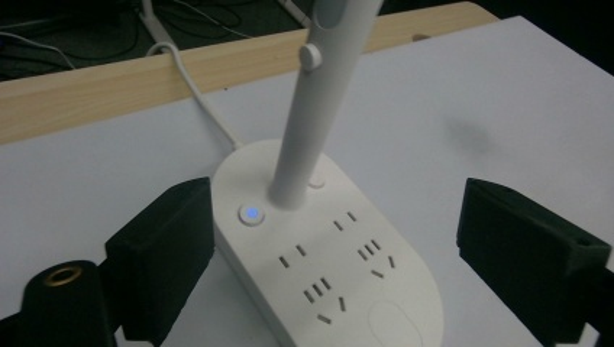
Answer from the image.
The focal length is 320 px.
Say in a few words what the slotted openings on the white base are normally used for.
plugging in electrical devices
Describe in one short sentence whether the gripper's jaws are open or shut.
The gripper's jaws are open.
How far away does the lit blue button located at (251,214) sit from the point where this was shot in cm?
20 centimeters
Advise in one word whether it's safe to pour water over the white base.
No
